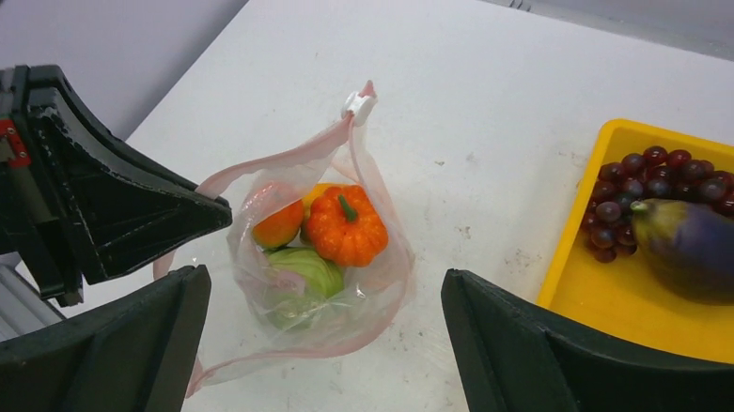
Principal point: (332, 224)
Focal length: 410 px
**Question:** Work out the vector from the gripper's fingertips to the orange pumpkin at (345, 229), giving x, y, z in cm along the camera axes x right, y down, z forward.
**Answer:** [1.5, -1.4, 23.0]

